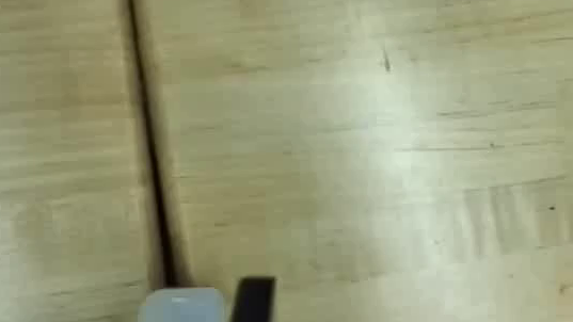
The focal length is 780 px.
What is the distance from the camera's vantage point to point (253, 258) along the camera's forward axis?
27.4 cm

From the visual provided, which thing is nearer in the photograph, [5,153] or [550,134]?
[5,153]

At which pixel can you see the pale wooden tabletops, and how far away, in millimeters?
(415, 166), 284 millimeters

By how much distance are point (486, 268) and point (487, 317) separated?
18mm

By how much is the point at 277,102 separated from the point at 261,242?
0.050m

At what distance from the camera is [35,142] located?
0.268 m

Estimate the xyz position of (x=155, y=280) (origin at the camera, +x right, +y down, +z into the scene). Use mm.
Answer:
(-45, 41, 270)

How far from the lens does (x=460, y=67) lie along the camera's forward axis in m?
0.289

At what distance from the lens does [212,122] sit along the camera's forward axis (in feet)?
0.908

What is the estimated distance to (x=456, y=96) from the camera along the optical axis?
28.8 cm

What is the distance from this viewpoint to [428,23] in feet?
0.948

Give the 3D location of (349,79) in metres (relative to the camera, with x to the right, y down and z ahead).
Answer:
(0.023, -0.029, 0.284)

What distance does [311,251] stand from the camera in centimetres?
27.6

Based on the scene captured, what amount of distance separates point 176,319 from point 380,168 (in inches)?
3.55

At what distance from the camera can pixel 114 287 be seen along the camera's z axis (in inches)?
10.50

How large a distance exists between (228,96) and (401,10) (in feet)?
0.232

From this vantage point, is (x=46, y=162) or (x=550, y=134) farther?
(x=550, y=134)
